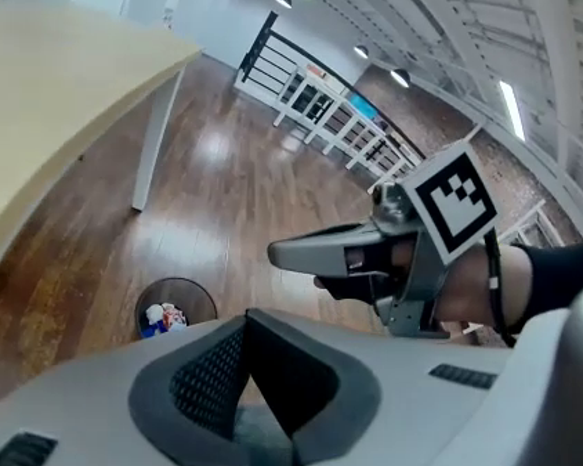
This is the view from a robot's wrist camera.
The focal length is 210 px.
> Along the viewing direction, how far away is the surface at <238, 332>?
About 9 cm.
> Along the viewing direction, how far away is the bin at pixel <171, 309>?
About 69 cm.
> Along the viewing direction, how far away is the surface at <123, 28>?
About 24 cm.
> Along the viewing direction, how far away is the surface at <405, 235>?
About 15 cm.
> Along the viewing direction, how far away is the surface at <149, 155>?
About 60 cm.
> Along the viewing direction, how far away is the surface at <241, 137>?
About 176 cm.
